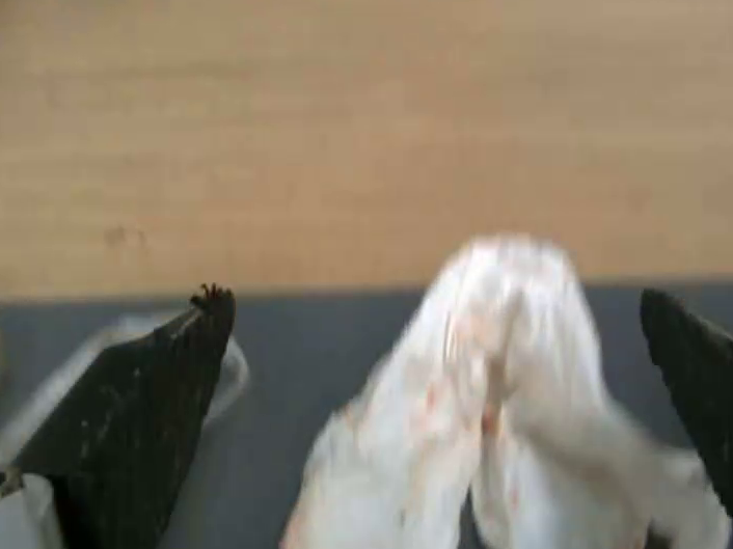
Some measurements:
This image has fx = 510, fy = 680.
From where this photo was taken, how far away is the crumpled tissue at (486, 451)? That's 0.121 m.
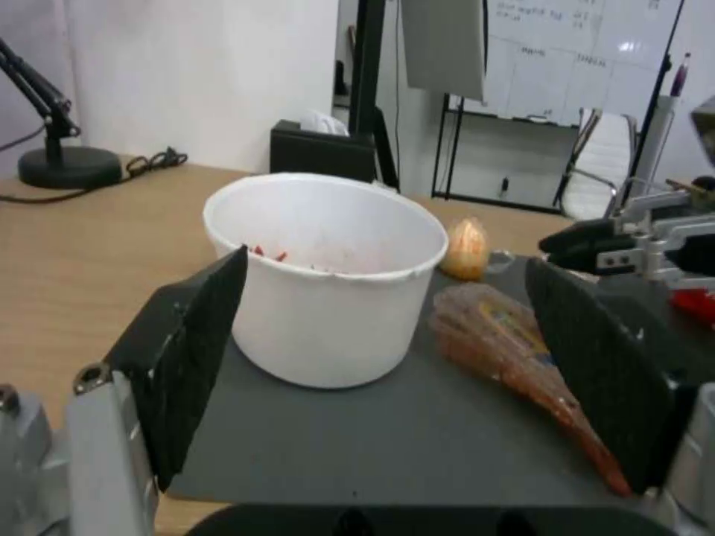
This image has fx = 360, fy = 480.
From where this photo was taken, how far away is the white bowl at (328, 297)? That's 0.264 m.
